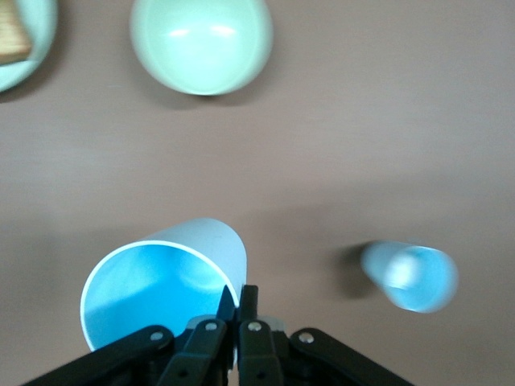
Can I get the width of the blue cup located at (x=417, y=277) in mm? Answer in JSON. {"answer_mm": 74}
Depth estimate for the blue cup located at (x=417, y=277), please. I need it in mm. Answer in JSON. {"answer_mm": 386}
